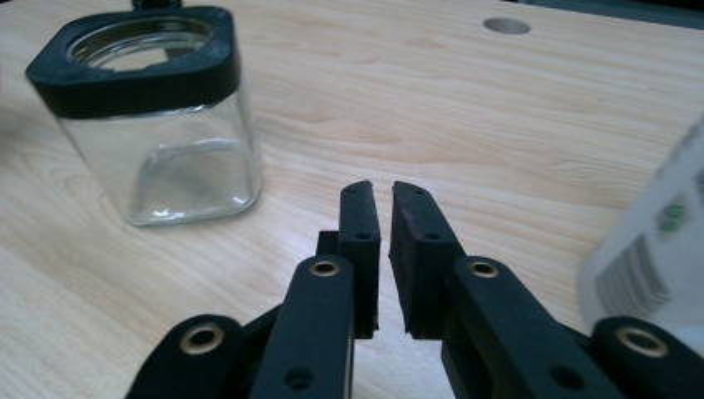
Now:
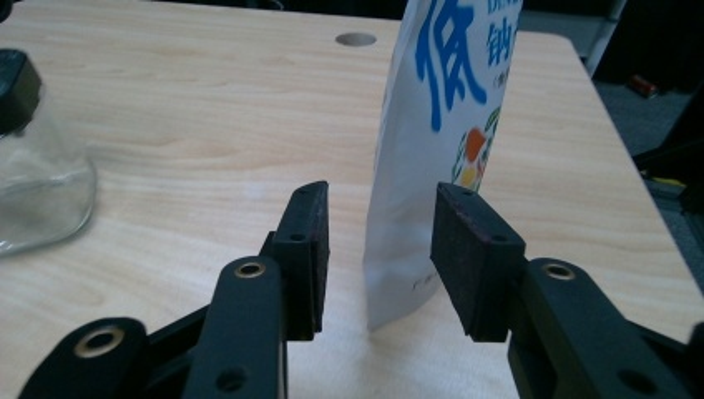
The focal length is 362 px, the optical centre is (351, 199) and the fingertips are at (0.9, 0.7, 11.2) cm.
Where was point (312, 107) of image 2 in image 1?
[472, 99]
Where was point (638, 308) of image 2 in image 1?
out of view
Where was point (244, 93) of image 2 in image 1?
[394, 75]
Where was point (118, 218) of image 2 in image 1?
[285, 199]
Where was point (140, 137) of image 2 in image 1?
[292, 110]
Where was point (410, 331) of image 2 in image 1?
out of view
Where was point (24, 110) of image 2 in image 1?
[237, 77]
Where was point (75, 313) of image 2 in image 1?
[256, 300]
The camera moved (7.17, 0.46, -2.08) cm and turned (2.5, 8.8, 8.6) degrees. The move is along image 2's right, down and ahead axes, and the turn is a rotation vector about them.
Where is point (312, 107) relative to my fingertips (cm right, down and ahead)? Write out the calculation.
Match in image 1: (472, 99)
Lens distortion: small
With the camera's turn undone = (472, 99) rotated by (-2.5, -8.8, -8.6) degrees = (398, 107)
Shift in x = 398 - 312 = 86 px
Pixels from centre = 398 - 351 = 47 px
Depth = (focal length * move right - pixels from centre * move ahead) / shift = (362 * 7.17 - 47 * (-2.08)) / 86 = (2595.54 - (-97.76)) / 86 = 2693.3 / 86 = 31.3 cm
Right of the camera = (x - centre x) * depth / focal length = (312 - 351) * 31.3 / 362 = -3.4 cm
Down from the camera = (y - centre y) * depth / focal length = (107 - 199) * 31.3 / 362 = -8.0 cm
Offset = (right, down, depth) - fingertips = (-3.4, -8.0, 31.3) - (0.9, 0.7, 11.2) = (-4.3, -8.7, 20.1) cm
Between the fingers? no
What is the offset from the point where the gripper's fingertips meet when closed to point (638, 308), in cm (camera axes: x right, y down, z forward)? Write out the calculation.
Match in image 1: out of view, so can't triangulate
Depth by eye ~ 16.5 cm
Right of the camera = (x - centre x) * depth / focal length = (638 - 351) * 16.5 / 362 = 13.1 cm
Down from the camera = (y - centre y) * depth / focal length = (308 - 199) * 16.5 / 362 = 5.0 cm
Offset = (right, down, depth) - fingertips = (13.1, 5.0, 16.5) - (0.9, 0.7, 11.2) = (12.2, 4.3, 5.3) cm
Between the fingers? no
